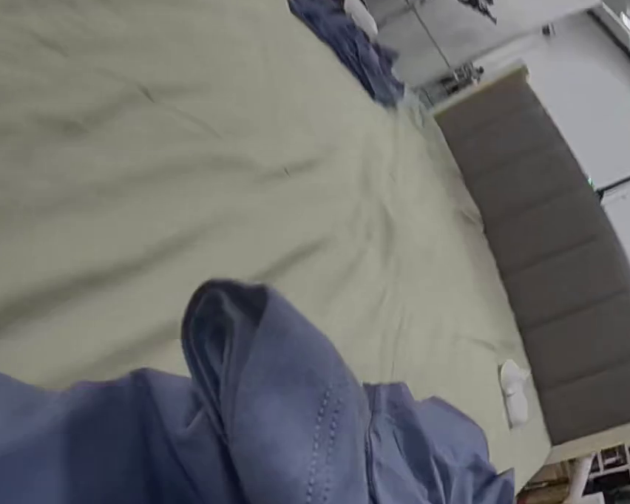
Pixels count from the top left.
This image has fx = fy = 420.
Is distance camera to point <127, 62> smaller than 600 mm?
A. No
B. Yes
B
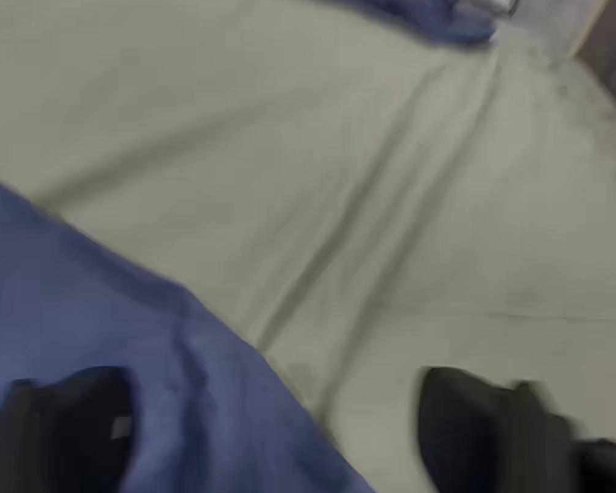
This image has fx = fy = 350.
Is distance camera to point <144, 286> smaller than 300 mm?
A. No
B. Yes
B
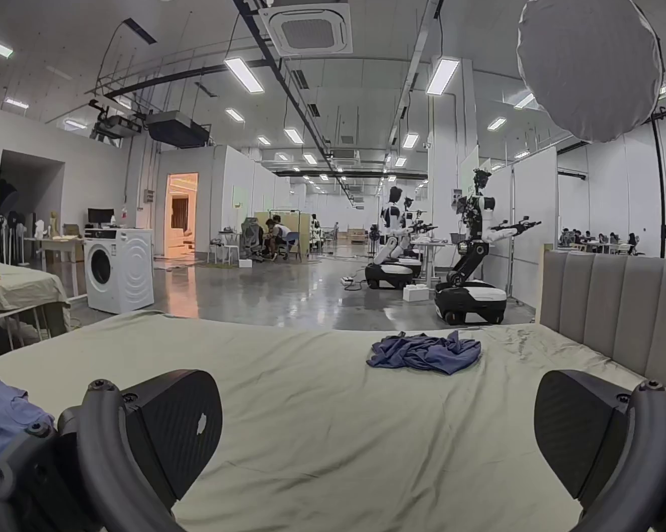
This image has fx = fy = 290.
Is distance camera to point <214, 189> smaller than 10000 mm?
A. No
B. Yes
B
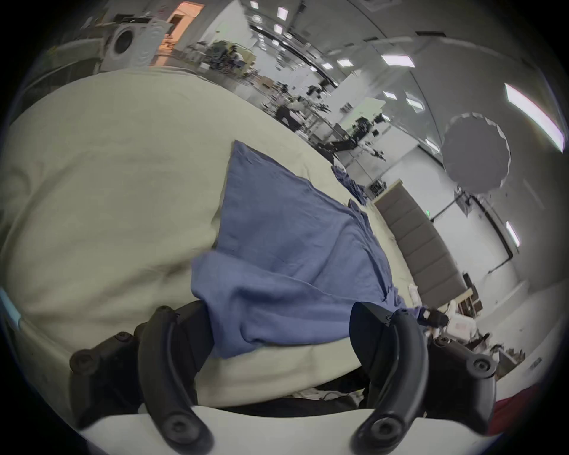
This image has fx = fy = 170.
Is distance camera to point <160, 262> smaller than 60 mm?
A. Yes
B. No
B
